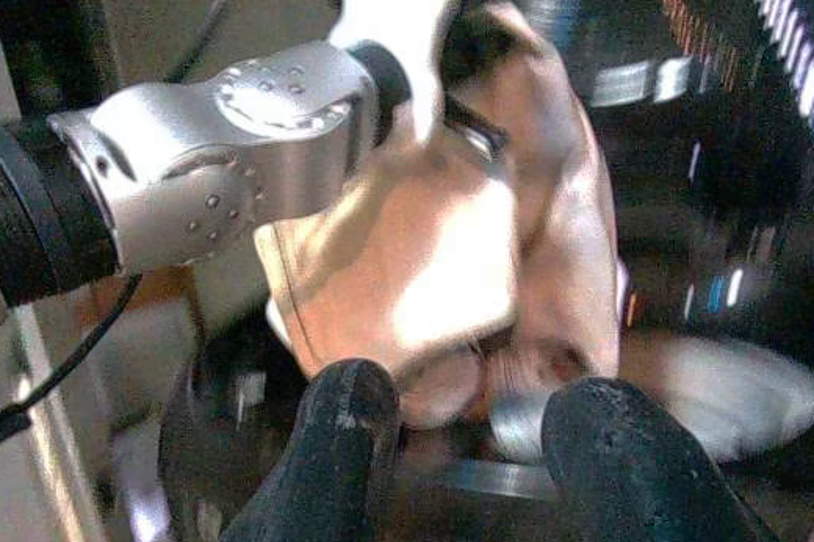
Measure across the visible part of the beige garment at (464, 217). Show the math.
True size: about 20.2 cm
Edges: (269, 278), (606, 173)
Size in the image = sqrt((606 - 269)^2 + (278 - 173)^2) = 353 px
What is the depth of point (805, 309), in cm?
51.2
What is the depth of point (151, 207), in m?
0.203
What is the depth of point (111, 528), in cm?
46.4
